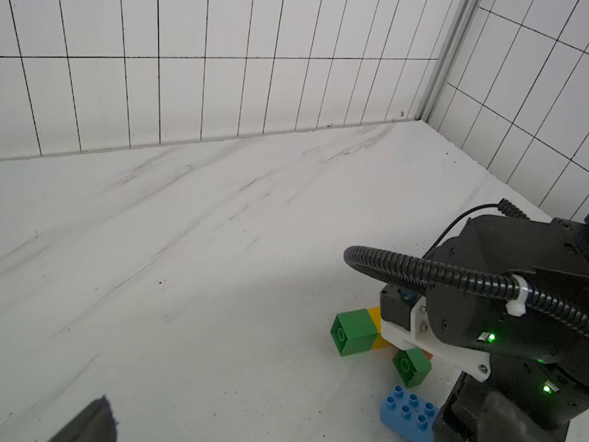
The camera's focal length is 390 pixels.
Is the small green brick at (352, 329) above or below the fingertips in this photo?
above
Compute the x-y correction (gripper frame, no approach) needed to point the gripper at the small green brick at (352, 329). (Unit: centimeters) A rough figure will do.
8 right and 22 down
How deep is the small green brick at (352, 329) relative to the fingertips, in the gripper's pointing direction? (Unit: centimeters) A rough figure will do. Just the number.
25
